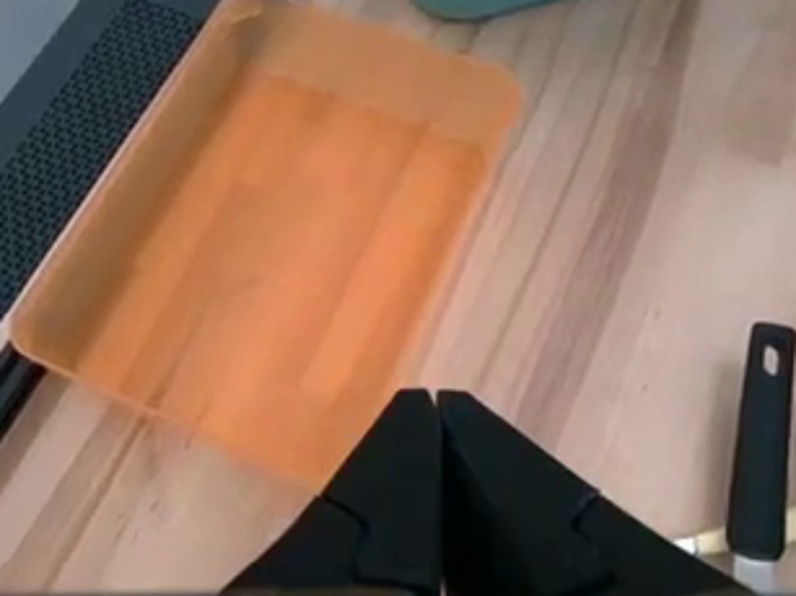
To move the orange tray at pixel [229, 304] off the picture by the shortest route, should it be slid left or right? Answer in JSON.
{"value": "left"}
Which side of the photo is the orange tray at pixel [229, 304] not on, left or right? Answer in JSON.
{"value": "right"}
